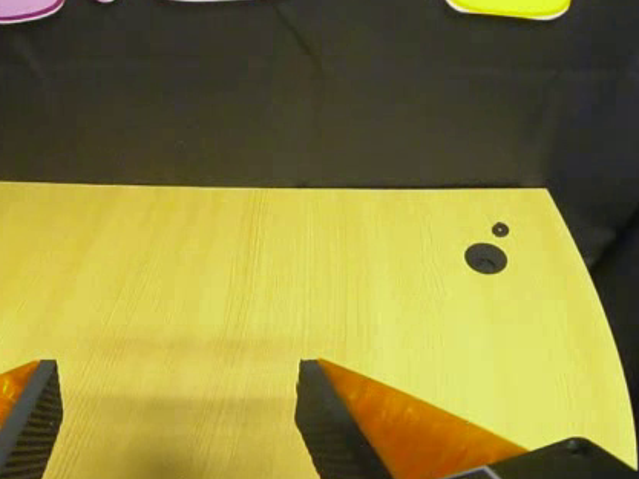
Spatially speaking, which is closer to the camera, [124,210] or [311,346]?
[311,346]

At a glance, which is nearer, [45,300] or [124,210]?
[45,300]

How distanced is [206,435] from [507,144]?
1.772 ft

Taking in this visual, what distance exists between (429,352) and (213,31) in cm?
45.5

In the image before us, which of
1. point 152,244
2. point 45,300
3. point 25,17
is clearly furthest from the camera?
point 152,244

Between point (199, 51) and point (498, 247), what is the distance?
1.537 ft

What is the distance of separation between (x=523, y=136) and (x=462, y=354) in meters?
0.326

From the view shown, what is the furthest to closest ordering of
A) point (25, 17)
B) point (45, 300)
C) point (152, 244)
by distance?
1. point (152, 244)
2. point (45, 300)
3. point (25, 17)

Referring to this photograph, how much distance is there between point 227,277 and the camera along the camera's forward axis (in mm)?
582

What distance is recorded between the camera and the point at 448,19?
18.54 inches

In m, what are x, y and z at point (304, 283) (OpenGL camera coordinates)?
(-0.016, -0.059, -0.581)

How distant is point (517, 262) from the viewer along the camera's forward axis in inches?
24.08

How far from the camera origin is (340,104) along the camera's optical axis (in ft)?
1.879

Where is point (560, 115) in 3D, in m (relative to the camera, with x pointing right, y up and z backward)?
(0.334, 0.164, -0.584)

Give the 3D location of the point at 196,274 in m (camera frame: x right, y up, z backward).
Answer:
(-0.146, -0.050, -0.582)

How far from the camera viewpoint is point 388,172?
2.226 ft

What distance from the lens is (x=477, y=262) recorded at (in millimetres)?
614

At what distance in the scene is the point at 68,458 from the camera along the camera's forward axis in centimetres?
38.9

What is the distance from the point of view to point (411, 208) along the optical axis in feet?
2.240

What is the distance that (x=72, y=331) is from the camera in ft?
1.655

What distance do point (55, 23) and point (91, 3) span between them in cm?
5.6

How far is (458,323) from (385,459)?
0.468 metres

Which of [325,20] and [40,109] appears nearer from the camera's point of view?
[325,20]
